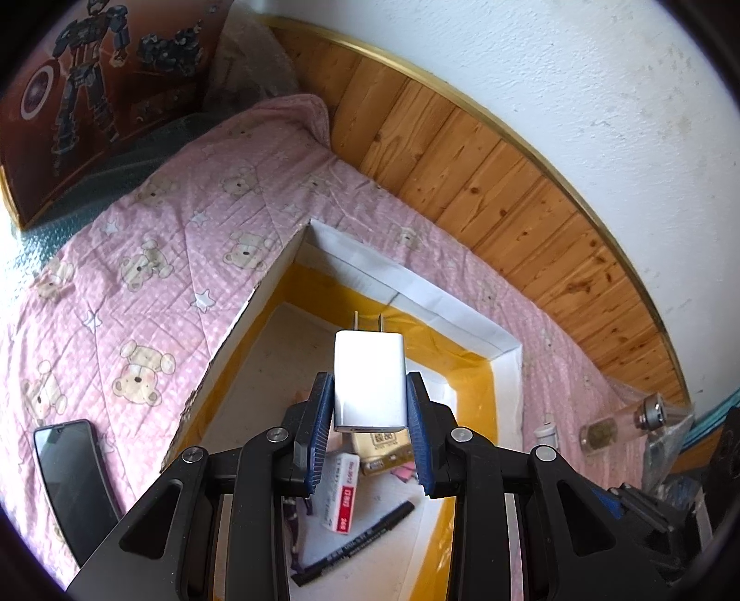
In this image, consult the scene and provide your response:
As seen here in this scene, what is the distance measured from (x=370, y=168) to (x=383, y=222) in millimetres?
134

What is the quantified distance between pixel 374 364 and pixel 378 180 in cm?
47.1

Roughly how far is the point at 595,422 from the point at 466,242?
457 mm

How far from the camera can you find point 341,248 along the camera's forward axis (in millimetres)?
209

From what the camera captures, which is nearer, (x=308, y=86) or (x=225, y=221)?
(x=225, y=221)

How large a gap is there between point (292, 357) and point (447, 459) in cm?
21.5

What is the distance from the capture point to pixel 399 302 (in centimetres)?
23.8

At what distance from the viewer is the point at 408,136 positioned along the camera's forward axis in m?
0.425

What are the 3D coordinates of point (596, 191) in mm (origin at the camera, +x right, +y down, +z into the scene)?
(396, -198, 342)

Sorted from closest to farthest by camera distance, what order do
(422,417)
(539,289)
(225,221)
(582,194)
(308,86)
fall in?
(422,417) < (225,221) < (582,194) < (308,86) < (539,289)

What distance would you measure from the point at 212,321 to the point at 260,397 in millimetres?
88

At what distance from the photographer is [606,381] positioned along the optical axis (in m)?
0.555

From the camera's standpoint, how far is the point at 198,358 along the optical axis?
0.735 ft

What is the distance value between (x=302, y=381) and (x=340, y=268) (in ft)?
0.369

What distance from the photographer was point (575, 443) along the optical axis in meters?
0.382

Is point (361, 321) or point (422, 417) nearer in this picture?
point (422, 417)

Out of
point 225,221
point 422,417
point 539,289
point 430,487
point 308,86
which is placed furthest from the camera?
point 539,289

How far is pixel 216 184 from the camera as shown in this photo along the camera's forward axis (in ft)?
1.083

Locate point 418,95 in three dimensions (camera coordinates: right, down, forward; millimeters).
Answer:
(85, -343, 366)

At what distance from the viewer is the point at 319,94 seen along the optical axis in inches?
16.35

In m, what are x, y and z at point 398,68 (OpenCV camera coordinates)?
(0.053, -0.387, 0.342)

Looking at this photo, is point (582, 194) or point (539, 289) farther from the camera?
point (539, 289)

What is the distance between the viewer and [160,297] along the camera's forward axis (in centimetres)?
23.1
